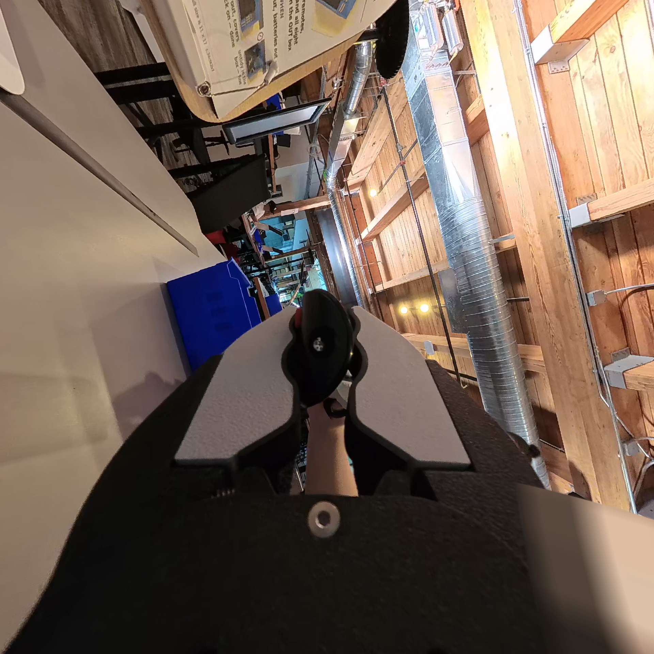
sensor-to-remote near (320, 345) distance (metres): 0.10
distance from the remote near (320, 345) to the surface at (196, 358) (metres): 0.36
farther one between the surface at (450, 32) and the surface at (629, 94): surface at (450, 32)
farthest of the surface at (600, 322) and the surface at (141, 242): surface at (600, 322)
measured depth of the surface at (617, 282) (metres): 2.18
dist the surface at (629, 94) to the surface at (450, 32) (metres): 1.39
